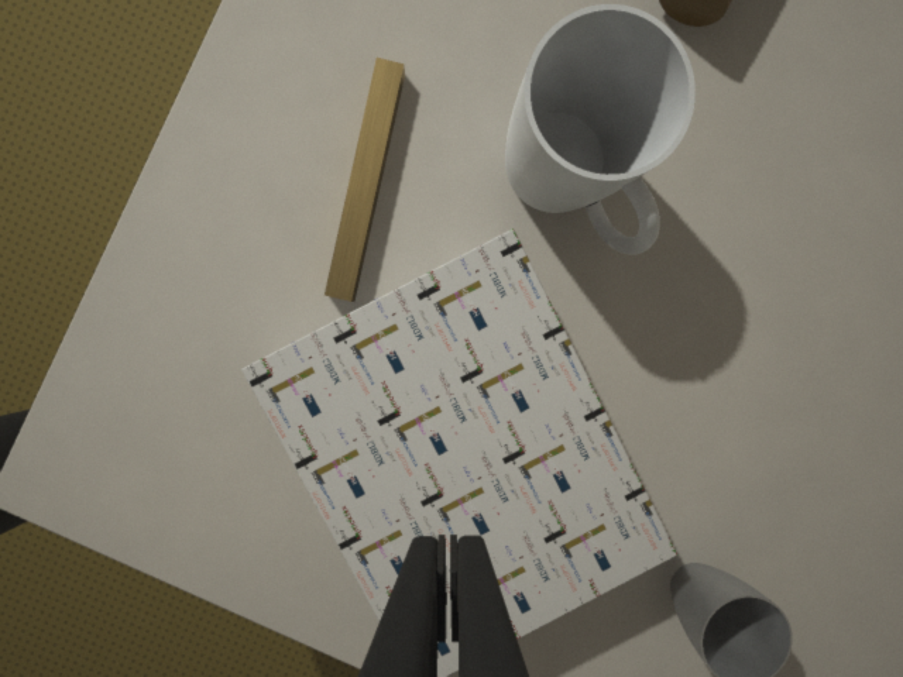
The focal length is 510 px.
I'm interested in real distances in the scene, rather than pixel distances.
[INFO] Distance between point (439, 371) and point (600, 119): 190 mm
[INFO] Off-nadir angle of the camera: 3 deg
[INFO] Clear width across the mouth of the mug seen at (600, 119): 74 mm
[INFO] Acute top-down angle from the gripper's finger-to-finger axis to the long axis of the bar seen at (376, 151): 76 deg
